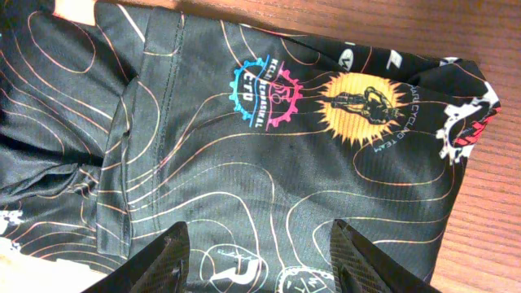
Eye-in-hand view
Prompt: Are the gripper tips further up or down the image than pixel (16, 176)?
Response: down

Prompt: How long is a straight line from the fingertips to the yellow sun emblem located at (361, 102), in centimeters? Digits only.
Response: 7.8

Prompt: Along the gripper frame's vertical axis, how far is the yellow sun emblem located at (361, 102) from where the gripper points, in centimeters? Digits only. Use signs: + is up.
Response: 3.8

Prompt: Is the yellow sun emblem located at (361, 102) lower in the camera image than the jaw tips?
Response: no

